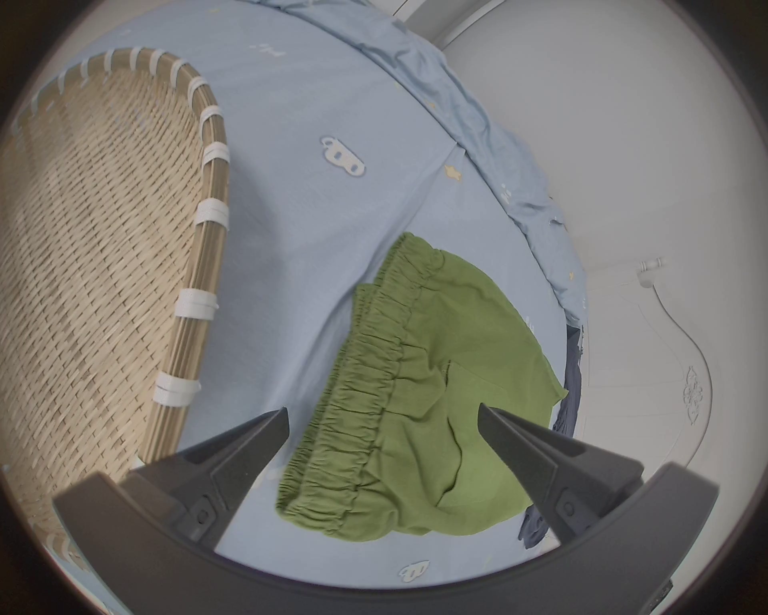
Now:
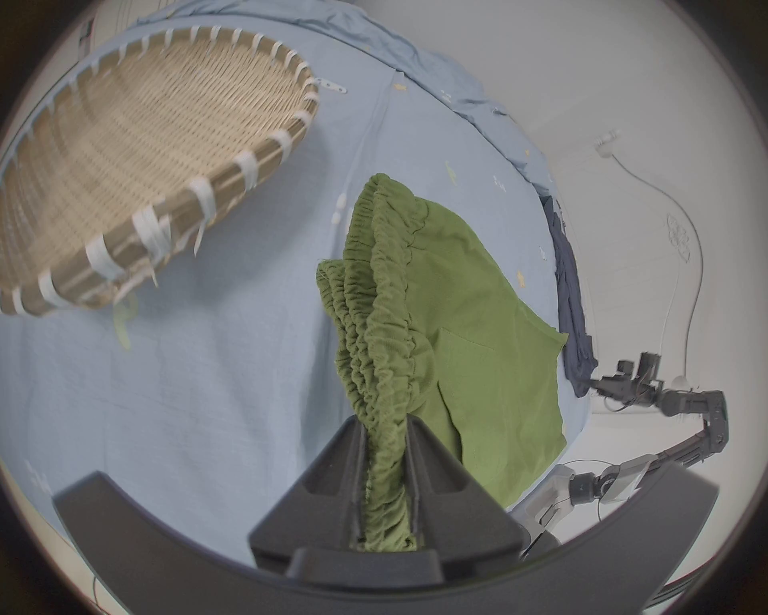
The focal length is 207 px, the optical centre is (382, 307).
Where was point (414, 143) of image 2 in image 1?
hidden
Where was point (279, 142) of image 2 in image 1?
moved
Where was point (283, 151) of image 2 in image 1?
moved
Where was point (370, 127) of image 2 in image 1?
[370, 256]
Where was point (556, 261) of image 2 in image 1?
[560, 408]
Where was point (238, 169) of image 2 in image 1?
moved
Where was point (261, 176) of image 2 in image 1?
moved
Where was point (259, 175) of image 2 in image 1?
moved
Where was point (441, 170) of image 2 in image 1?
hidden
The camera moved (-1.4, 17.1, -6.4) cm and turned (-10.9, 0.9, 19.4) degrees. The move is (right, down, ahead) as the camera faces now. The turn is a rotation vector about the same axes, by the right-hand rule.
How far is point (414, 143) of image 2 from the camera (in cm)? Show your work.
Same point in image 1: hidden, so can't triangulate
Estimated depth ≈ 25.8 cm
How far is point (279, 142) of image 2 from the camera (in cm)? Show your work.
Same point in image 1: it moved, so can't triangulate
Estimated depth ≈ 7.8 cm
